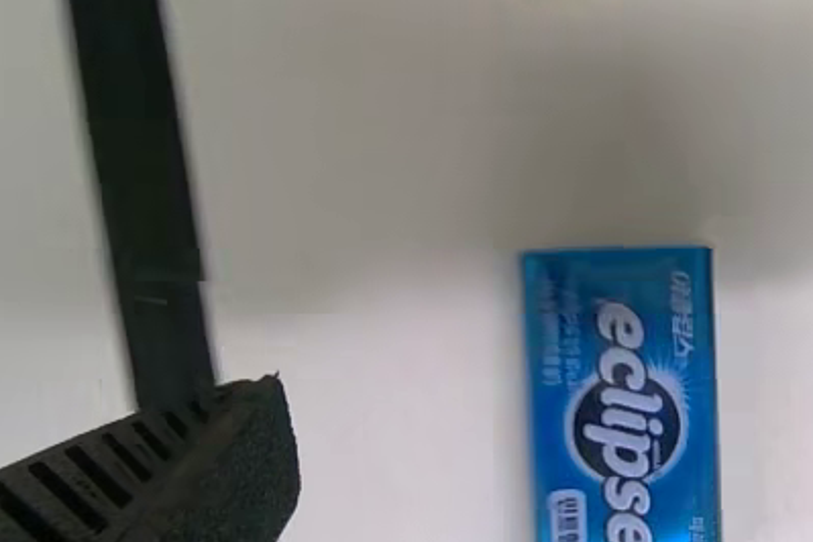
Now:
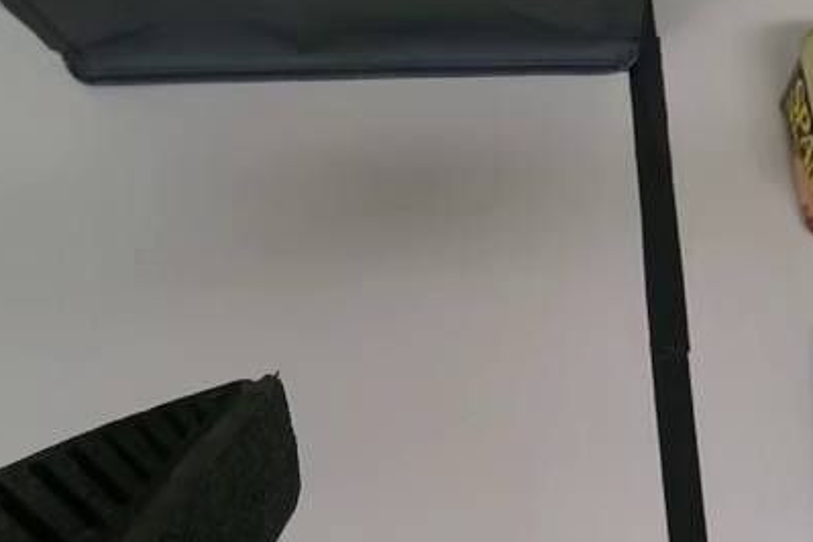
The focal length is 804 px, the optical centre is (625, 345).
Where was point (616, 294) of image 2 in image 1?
[25, 155]
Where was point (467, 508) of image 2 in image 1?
out of view
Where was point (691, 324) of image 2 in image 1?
[214, 217]
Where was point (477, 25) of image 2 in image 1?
out of view
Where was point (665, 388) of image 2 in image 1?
[163, 370]
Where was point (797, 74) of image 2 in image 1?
out of view
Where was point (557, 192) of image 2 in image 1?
out of view
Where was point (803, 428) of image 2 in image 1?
[482, 436]
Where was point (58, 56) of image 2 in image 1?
out of view
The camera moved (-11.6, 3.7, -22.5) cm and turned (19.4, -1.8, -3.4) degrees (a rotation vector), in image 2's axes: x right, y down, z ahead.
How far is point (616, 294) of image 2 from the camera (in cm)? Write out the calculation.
In image 1: (25, 155)
Lens distortion: too large to triangulate
Depth ≈ 40.1 cm
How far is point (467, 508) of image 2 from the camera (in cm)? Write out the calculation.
In image 1: out of view, so can't triangulate
Depth ≈ 36.8 cm
